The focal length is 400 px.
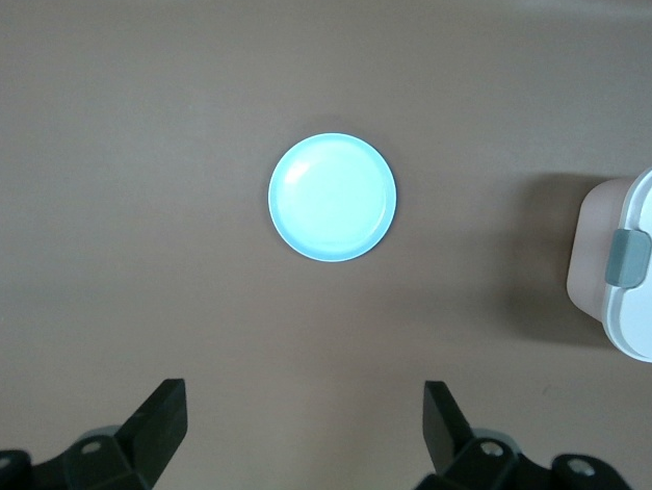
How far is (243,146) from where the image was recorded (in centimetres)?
60.1

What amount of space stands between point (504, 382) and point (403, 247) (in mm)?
271

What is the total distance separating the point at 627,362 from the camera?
61.6 centimetres

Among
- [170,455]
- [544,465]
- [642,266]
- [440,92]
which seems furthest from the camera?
[544,465]

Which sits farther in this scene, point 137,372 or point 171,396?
point 137,372

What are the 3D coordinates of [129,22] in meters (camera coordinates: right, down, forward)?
(-0.285, -0.323, 0.587)

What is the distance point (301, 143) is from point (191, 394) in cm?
43.9

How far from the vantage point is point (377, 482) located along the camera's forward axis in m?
0.66

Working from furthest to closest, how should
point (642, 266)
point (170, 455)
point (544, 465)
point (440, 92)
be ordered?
point (544, 465), point (440, 92), point (642, 266), point (170, 455)

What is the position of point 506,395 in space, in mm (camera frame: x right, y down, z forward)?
(288, 240, 631)

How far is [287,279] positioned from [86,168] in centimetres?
35.0

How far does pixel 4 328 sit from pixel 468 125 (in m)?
0.80

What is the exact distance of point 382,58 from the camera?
577mm

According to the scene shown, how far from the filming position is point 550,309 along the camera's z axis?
2.004ft

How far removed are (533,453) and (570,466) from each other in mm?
675

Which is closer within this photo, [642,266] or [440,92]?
[642,266]

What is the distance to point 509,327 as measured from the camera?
61.7cm

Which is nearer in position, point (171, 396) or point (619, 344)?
point (171, 396)

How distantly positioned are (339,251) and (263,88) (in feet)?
0.86

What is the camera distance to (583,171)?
0.58 meters

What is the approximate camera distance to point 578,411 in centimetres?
62.9

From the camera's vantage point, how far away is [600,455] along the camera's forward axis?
2.088 ft

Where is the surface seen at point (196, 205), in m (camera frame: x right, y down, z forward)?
(-0.198, -0.060, 0.616)
